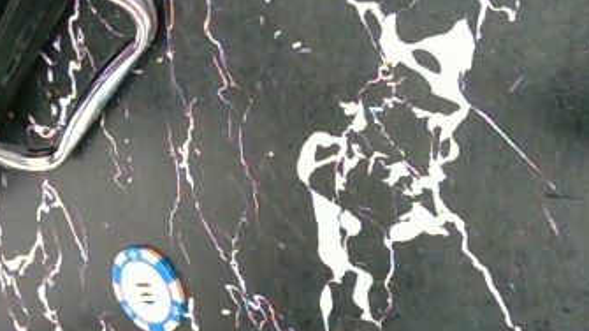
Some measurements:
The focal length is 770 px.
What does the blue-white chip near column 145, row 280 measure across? Approximately 39 mm.
